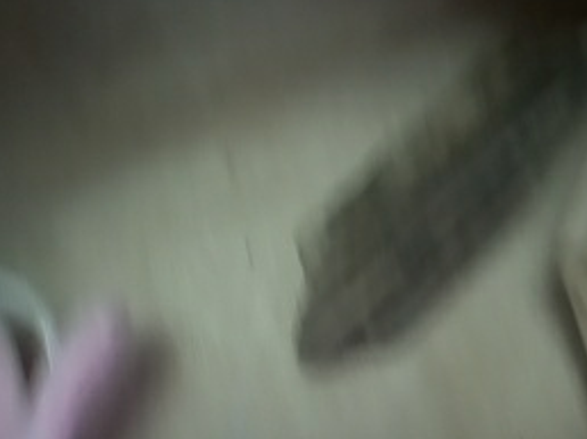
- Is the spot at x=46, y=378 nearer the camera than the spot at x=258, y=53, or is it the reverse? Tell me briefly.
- Pretty sure it's the spot at x=46, y=378.
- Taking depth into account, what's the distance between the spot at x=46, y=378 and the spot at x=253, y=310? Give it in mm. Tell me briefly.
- 40 mm or so.
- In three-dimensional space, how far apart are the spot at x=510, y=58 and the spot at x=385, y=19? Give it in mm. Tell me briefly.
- About 23 mm apart.
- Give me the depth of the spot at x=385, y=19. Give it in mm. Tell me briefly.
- It's 135 mm away.
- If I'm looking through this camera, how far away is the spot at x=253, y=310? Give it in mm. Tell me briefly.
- About 130 mm.
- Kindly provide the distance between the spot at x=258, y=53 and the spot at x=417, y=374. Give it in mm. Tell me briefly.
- Looks like 62 mm.
